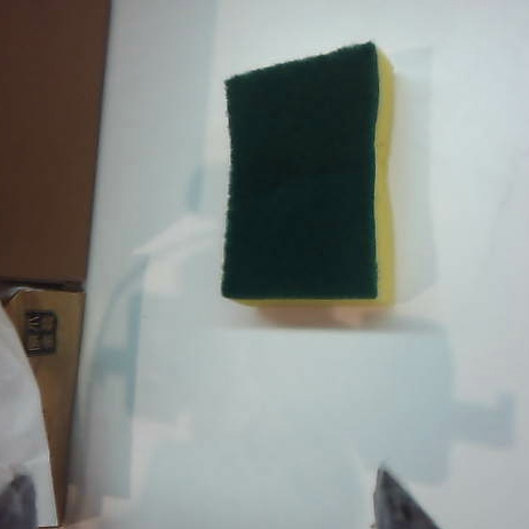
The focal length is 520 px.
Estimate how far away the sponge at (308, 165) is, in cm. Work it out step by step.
Real span: about 10.4 cm
Opposite edges: (308, 57), (308, 304)
Span in the image = 304 - 57 = 247 px
Depth = focal length * real span / span in the image = 520 * 10.4 / 247 = 21.9 cm
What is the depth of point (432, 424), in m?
0.209
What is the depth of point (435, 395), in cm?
21.0
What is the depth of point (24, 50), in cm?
26.8
